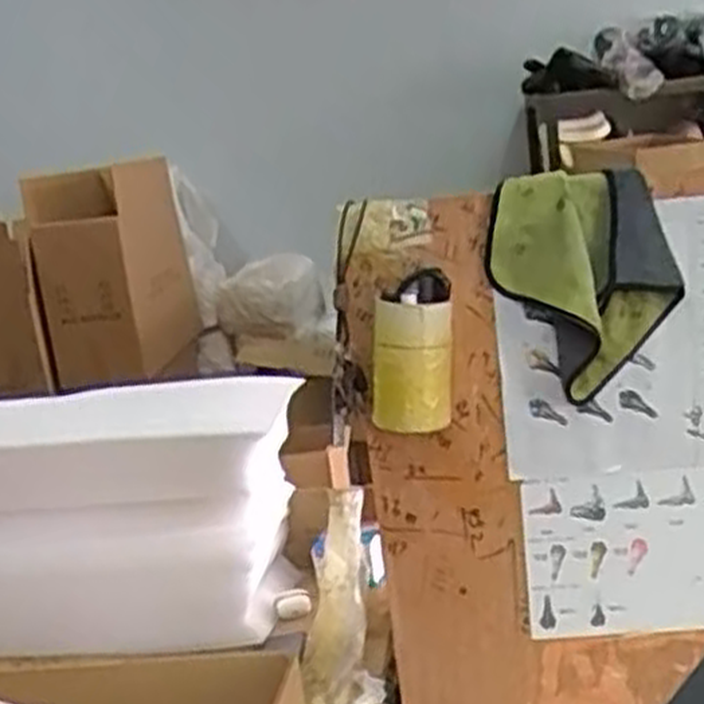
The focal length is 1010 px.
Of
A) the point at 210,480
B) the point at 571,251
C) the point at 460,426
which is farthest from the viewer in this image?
the point at 210,480

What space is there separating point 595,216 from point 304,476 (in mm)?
833

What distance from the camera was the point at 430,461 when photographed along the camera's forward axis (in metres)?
1.111

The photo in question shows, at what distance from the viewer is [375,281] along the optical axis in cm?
105.7

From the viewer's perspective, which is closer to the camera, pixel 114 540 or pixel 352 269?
pixel 352 269

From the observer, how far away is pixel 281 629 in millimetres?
1415

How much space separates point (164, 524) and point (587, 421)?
644 millimetres

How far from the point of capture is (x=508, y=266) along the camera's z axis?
1.049 metres

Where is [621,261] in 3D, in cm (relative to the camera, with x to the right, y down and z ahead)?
(26.9, -9.1, 100.5)

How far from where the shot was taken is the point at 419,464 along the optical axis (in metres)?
1.112

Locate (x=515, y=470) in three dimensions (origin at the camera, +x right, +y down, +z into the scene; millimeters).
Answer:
(180, 131, 1103)

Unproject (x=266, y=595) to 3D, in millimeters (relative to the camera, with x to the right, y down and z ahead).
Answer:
(-124, 355, 1467)

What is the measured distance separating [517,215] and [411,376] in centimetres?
19.5

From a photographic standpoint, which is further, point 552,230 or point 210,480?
point 210,480

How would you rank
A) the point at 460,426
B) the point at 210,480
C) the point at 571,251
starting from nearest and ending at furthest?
the point at 571,251
the point at 460,426
the point at 210,480

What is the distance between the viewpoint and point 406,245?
106.3cm

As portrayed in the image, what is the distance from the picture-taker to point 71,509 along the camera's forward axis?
147.1 centimetres

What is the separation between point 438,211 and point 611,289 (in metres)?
0.194

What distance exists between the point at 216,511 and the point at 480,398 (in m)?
0.472

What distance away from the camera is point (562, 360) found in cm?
104.4

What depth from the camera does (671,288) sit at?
39.46 inches

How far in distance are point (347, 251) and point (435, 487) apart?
0.277 m
